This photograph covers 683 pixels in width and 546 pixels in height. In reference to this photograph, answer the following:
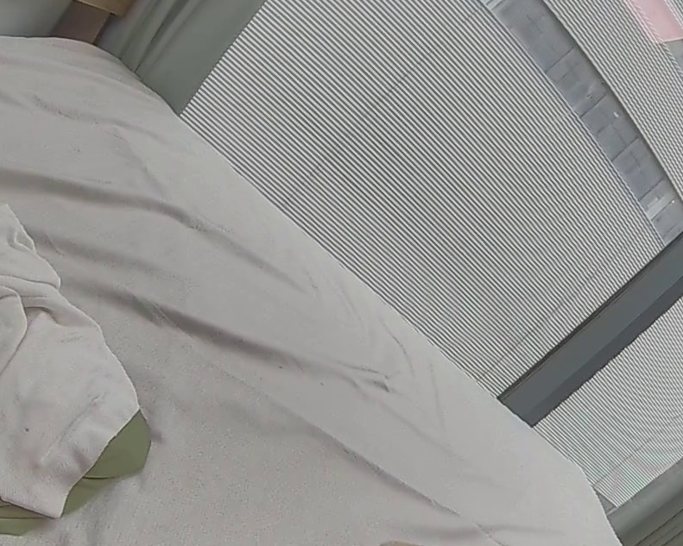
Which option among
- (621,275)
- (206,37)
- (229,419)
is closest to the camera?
(229,419)

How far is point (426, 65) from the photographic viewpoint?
113.0 cm

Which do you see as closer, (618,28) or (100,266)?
(100,266)

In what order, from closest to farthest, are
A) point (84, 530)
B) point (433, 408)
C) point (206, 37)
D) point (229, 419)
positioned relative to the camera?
point (84, 530), point (229, 419), point (433, 408), point (206, 37)

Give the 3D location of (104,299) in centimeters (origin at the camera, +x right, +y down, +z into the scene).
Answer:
(-23.1, 1.9, 42.3)

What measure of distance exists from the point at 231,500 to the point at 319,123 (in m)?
1.01

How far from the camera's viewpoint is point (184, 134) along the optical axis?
0.98 meters

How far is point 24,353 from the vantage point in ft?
0.90

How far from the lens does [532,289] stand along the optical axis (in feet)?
4.26

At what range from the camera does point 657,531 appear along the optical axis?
1.29 metres

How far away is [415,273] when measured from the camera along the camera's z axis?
4.224ft

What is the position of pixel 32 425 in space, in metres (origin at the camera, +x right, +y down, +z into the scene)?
(-0.198, 0.086, 0.249)

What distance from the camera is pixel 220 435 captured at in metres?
0.40

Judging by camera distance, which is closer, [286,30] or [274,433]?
[274,433]

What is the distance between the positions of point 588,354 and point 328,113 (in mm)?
1047

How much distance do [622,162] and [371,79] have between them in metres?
0.77

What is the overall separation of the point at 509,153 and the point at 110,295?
107.7 centimetres

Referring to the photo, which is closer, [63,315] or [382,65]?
[63,315]

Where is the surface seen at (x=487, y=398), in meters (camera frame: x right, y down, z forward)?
(0.403, 0.348, 1.165)

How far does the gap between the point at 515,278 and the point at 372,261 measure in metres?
0.44

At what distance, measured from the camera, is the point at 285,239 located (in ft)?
3.18

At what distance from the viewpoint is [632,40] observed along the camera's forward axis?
106.3 centimetres

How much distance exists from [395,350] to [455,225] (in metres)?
0.48
